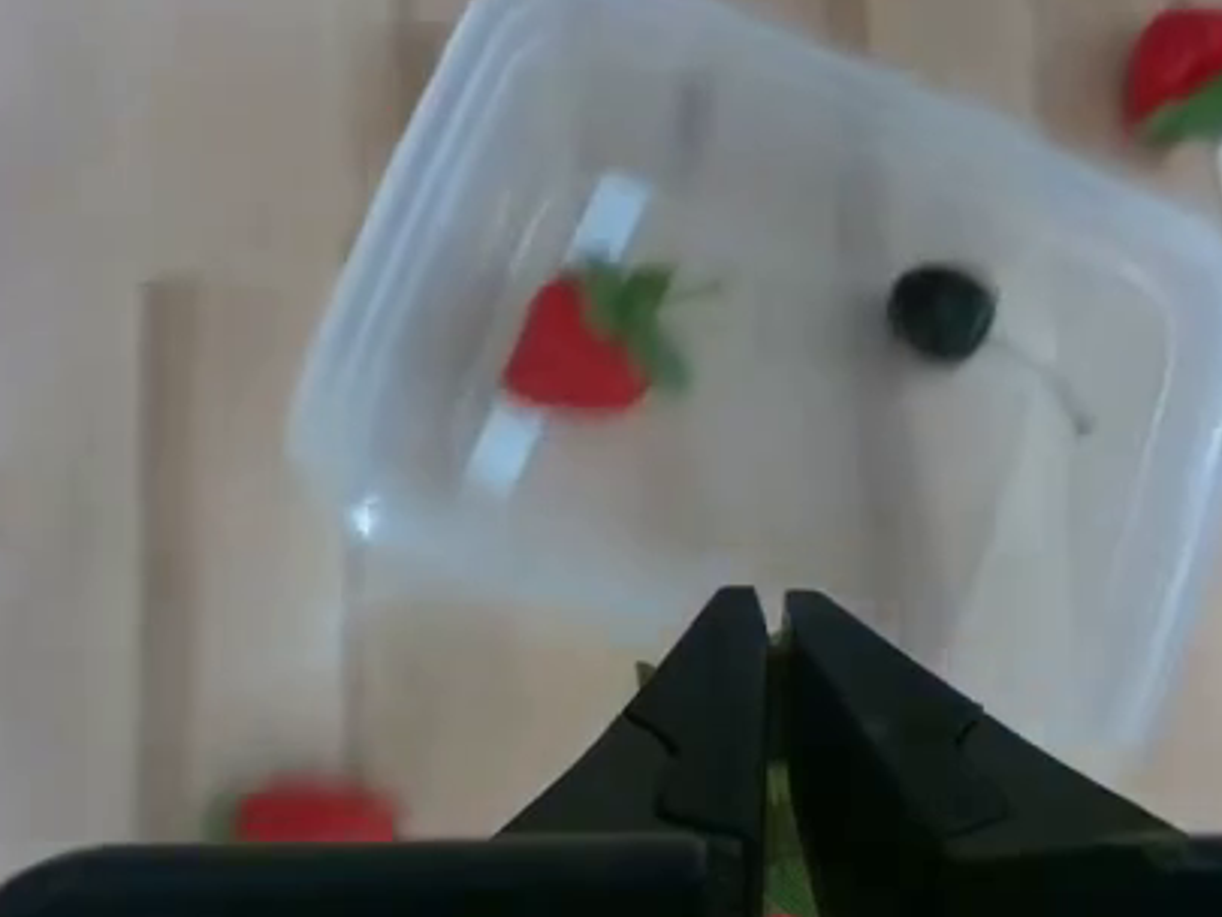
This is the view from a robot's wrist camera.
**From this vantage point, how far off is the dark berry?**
approx. 22.9 cm

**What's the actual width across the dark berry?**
approx. 2.4 cm

